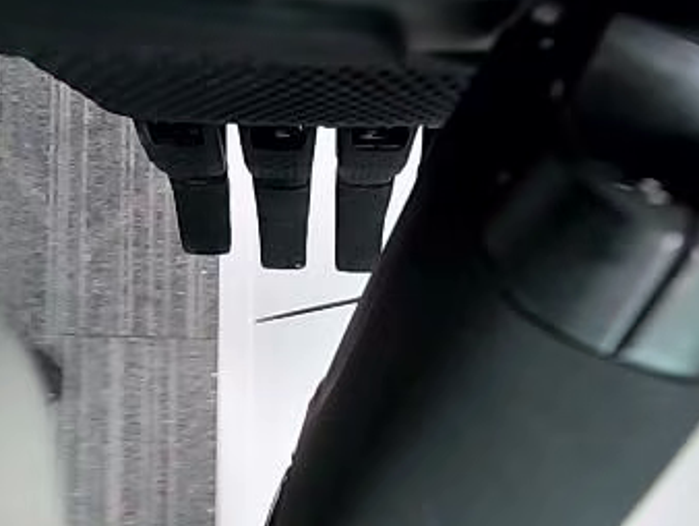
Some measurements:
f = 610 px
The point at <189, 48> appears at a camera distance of 58 millimetres.
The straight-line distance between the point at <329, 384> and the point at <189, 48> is 35 millimetres.
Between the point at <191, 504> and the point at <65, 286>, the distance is 255 millimetres.
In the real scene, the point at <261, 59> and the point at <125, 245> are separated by 614 millimetres, point to point.
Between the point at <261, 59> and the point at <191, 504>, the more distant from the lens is the point at <191, 504>.
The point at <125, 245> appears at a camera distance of 632 millimetres.
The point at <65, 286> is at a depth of 596 millimetres.
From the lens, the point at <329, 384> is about 62 millimetres away.
